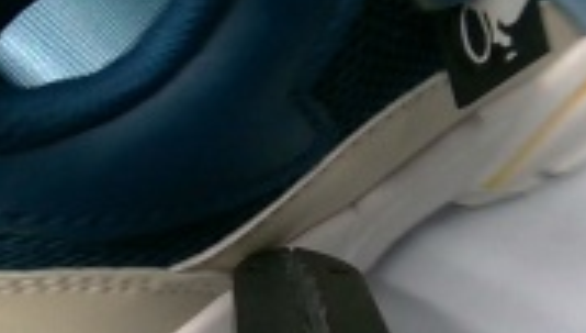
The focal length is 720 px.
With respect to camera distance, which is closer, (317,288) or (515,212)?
(317,288)

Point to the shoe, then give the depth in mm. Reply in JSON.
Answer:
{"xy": [67, 107], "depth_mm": 73}

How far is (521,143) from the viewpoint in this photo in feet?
0.452

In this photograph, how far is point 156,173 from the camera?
7.9 cm

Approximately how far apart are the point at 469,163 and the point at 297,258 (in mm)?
43

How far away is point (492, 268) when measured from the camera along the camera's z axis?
143 mm

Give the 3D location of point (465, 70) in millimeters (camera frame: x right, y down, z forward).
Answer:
(23, -13, 102)

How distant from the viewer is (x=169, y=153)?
7.9 centimetres

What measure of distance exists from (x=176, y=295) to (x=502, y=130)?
0.065 metres

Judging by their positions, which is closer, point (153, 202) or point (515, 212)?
point (153, 202)

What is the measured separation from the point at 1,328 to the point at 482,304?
8.8 centimetres

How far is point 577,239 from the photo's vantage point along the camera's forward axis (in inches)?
5.64

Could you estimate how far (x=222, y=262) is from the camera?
0.311ft

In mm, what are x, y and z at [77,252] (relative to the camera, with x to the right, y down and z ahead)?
(-31, 12, 99)

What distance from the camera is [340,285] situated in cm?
9.1

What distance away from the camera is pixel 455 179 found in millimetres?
134
